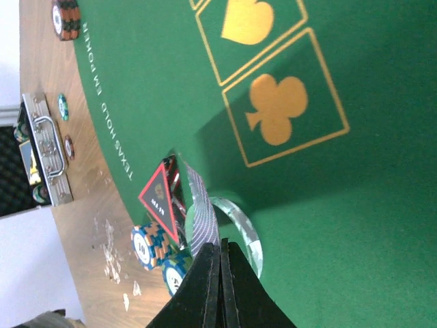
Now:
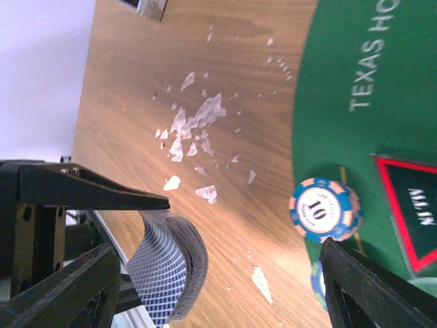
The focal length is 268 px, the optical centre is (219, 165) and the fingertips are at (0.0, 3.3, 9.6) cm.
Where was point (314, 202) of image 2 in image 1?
[138, 245]
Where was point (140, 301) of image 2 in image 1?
out of view
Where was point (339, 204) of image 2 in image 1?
[141, 235]
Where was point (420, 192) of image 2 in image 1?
[153, 199]
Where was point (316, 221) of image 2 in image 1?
[145, 256]
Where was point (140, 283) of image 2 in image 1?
out of view
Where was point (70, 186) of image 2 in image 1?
out of view
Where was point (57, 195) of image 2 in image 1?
out of view
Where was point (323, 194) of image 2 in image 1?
[137, 237]
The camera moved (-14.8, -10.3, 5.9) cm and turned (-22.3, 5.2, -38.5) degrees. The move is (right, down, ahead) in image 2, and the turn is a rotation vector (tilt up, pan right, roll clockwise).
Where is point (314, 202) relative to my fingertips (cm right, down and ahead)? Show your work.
Match in image 1: (138, 245)
Lens distortion: small
Corrected for the turn = (138, 245) rotated by (22.3, -5.2, 38.5) degrees = (113, 69)
Disparity in x = 113 - 314 = -201 px
Pixels from centre = 113 - 219 = -106 px
Depth = (focal length * move right - pixels from centre * move ahead) / disparity = (268 * (-14.8) - (-106) * 5.9) / (-201) = (-3966.4 - (-625.4)) / (-201) = -3341 / (-201) = 16.6 cm
Right of the camera = (x - centre x) * depth / focal length = (314 - 219) * 16.6 / 268 = 5.9 cm
Down from the camera = (y - centre y) * depth / focal length = (202 - 165) * 16.6 / 268 = 2.3 cm
From the fingertips = (right, down, depth) - fingertips = (5.9, 2.3, 16.6) - (0.0, 3.3, 9.6) = (5.9, -1.0, 7.0) cm
Between the fingers? no
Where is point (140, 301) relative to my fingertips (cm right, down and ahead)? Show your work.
Match in image 1: out of view, so can't triangulate
Depth by eye ≈ 16.0 cm
Right of the camera = (x - centre x) * depth / focal length = (140 - 219) * 16.0 / 268 = -4.7 cm
Down from the camera = (y - centre y) * depth / focal length = (301 - 165) * 16.0 / 268 = 8.1 cm
From the fingertips = (right, down, depth) - fingertips = (-4.7, 8.1, 16.0) - (0.0, 3.3, 9.6) = (-4.7, 4.8, 6.4) cm
Between the fingers? no
